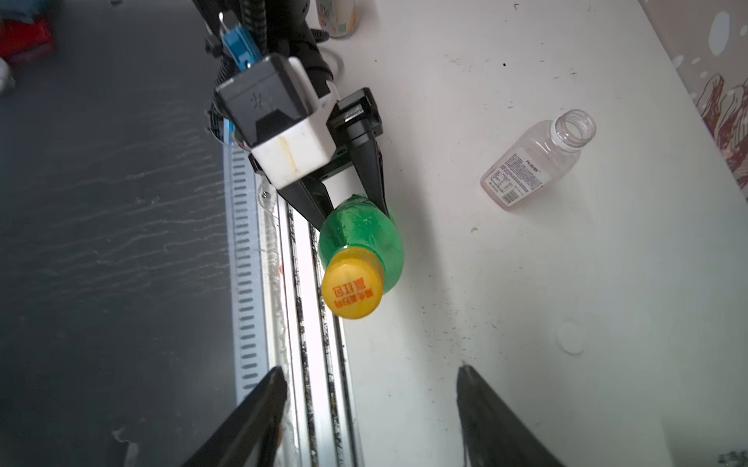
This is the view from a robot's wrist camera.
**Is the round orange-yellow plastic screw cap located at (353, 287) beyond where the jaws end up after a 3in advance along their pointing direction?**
no

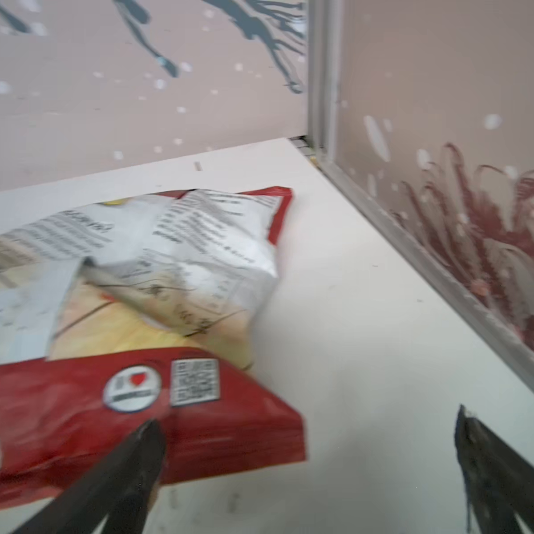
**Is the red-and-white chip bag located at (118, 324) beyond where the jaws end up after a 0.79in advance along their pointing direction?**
yes

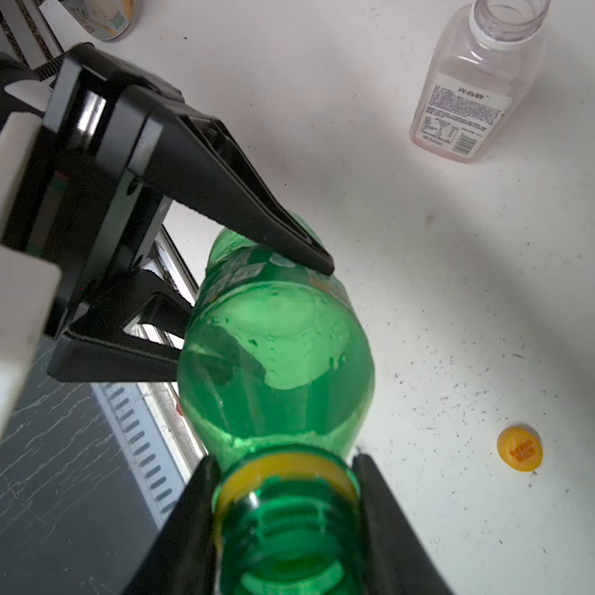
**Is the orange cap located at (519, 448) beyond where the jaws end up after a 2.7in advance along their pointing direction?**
yes

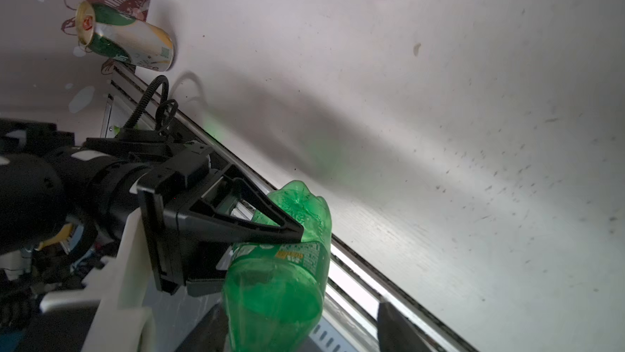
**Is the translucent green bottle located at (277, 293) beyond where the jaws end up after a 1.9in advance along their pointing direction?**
no

